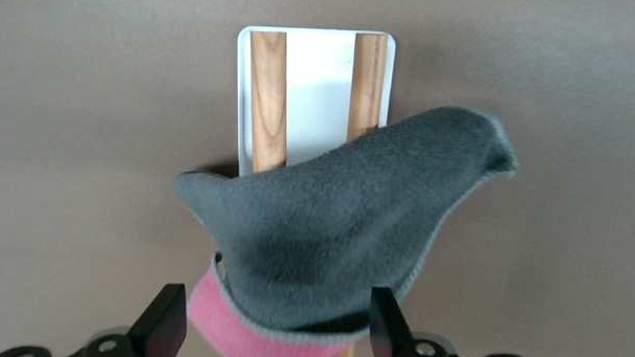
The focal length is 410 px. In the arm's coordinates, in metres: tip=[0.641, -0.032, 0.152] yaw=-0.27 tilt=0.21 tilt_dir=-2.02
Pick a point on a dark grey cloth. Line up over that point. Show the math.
Dark grey cloth: at (346, 220)
Where the gripper would land: (281, 286)
Gap right in the picture: about 0.029 m
Gap up in the picture: about 0.030 m
Picture right, in the arm's axes = (cos(yaw), sin(yaw)) = (cos(-0.27), sin(-0.27)) = (0.964, -0.267)
Picture up, in the arm's axes = (-sin(yaw), cos(yaw)) = (0.267, 0.964)
Move = gap right * picture right + gap up * picture up = 0.029 * (0.964, -0.267) + 0.030 * (0.267, 0.964) = (0.036, 0.021) m
New position = tip + move = (0.641, -0.032) + (0.036, 0.021) = (0.677, -0.011) m
Length of the move = sqrt(0.036^2 + 0.021^2) = 0.042 m
Lined up before the move (within 0.02 m)? 0.042 >= 0.02, so no
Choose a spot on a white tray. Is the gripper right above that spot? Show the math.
White tray: at (314, 84)
Where the gripper would land: (281, 286)
Gap right in the picture: about 0.015 m
Gap up in the picture: about 0.077 m
Picture right, in the arm's axes = (cos(yaw), sin(yaw)) = (cos(-0.27), sin(-0.27)) = (0.964, -0.267)
Picture up, in the arm's axes = (-sin(yaw), cos(yaw)) = (0.267, 0.964)
Move = gap right * picture right + gap up * picture up = 0.015 * (0.964, -0.267) + 0.077 * (0.267, 0.964) = (0.035, 0.070) m
New position = tip + move = (0.641, -0.032) + (0.035, 0.070) = (0.676, 0.038) m
Length of the move = sqrt(0.035^2 + 0.070^2) = 0.078 m
Lined up (within 0.02 m)? 0.078 >= 0.02, so no
